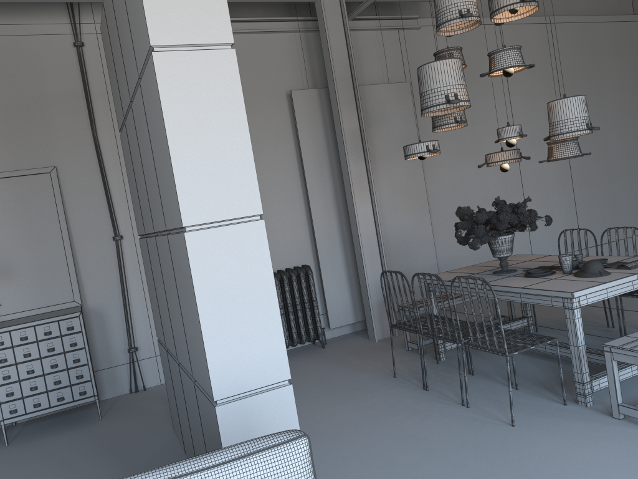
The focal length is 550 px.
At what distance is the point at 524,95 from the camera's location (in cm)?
808

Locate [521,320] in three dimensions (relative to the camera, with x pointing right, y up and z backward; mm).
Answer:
(2048, -815, -5580)

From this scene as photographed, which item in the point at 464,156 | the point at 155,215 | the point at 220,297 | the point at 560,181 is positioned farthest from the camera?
the point at 560,181

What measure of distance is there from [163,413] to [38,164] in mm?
2764

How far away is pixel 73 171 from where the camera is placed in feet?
18.5

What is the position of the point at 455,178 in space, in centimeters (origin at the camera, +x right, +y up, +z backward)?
(187, 84, -756)

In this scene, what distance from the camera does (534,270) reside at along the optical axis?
4467 millimetres

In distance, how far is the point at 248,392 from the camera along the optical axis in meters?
2.64

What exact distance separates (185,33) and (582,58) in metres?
7.87

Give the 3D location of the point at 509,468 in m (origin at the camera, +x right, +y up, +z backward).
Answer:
(1.06, -1.28, -3.08)

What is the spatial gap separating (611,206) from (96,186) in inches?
299

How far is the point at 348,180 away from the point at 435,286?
68.0 inches

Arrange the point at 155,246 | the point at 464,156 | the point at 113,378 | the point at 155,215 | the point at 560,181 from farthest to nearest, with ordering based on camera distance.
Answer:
the point at 560,181
the point at 464,156
the point at 113,378
the point at 155,246
the point at 155,215

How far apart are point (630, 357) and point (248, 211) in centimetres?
245

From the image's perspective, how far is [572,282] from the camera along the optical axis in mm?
3896

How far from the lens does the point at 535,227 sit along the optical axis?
4.64m

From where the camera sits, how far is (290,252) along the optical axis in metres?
6.58

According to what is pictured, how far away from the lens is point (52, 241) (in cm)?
549

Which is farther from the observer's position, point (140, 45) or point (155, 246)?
point (155, 246)

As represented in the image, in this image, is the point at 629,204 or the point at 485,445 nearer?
the point at 485,445

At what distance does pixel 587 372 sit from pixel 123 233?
4.52 m

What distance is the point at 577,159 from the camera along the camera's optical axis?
8484 mm

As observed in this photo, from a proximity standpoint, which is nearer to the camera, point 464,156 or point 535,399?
point 535,399
